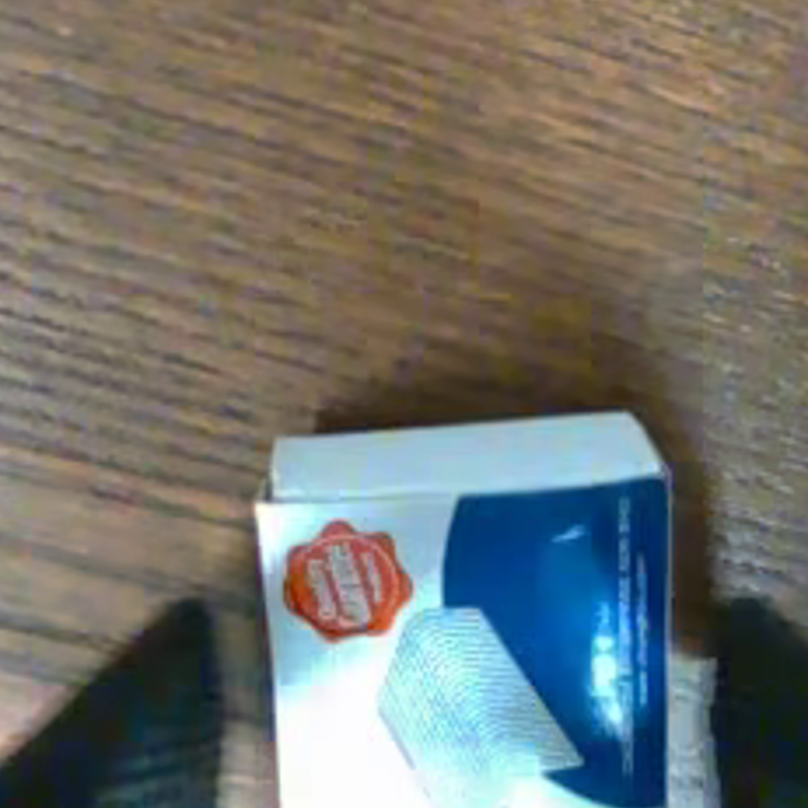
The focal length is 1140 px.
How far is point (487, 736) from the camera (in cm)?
8.6
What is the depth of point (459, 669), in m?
0.09
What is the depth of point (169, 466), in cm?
9.8
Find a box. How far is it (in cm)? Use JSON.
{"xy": [466, 547], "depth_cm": 8.4}
